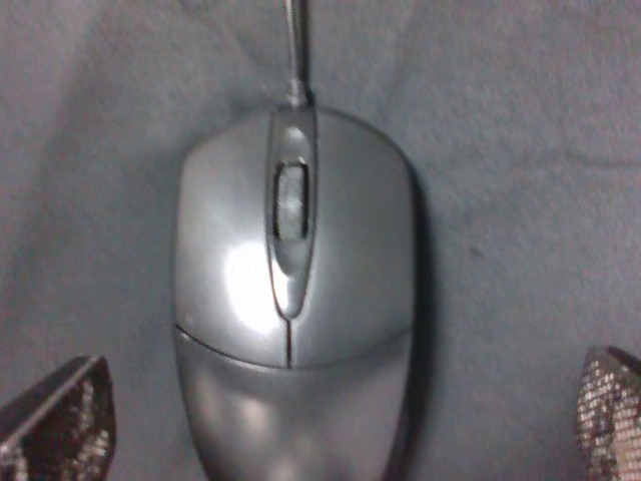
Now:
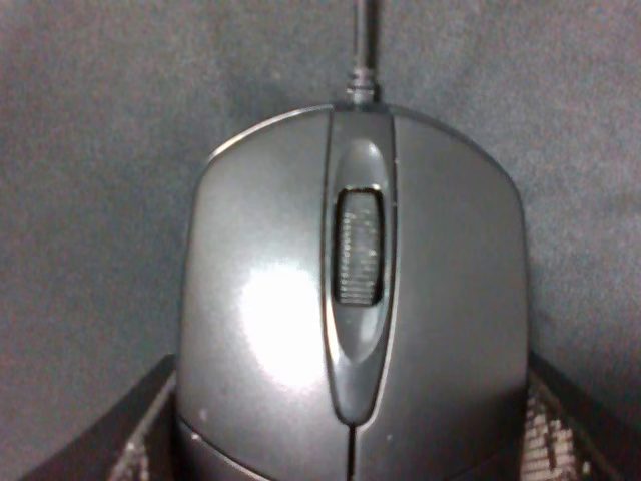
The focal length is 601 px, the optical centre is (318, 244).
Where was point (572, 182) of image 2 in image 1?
[485, 148]
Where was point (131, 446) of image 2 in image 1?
moved
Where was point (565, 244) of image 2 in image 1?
[484, 194]
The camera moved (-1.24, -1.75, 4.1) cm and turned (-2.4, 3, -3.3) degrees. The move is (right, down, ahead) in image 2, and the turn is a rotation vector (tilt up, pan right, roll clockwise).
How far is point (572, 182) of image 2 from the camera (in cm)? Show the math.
In image 1: (485, 148)
Lens distortion: small
Corrected for the turn = (485, 148) rotated by (2.4, -3, 3.3) degrees = (459, 132)
Parallax in x = 459 - 572 = -113 px
Pixels from centre = 459 - 318 = 141 px
Depth = (focal length · move right - pixels from centre · move ahead) / parallax = (601 · (-1.24) - 141 · 4.1) / (-113) = (-745.24 - 578.1) / (-113) = -1323.34 / (-113) = 11.7 cm
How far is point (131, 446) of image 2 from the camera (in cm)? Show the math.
In image 1: it moved, so can't triangulate
Estimated depth ≈ 9.3 cm
